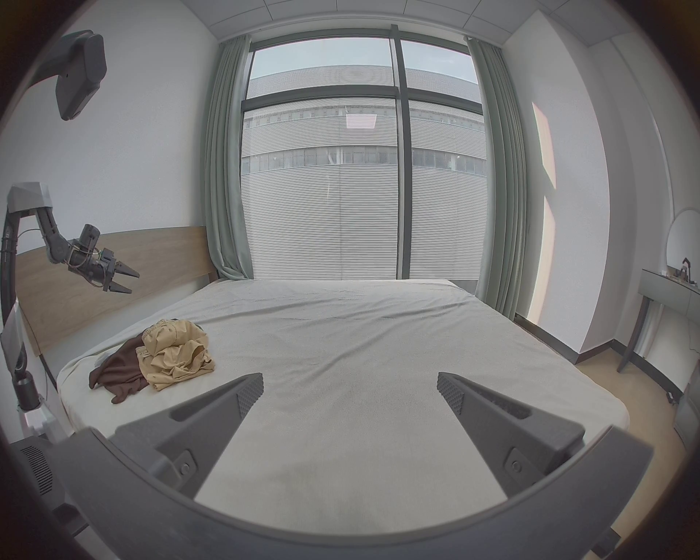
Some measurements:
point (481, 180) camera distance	50.9 inches
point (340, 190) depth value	57.7 inches
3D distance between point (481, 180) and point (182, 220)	95.5 inches
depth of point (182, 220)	42.9 inches
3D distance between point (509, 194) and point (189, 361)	85.5 inches
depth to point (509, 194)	46.5 inches
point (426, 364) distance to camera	20.3 inches
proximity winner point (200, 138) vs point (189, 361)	Point (189, 361)
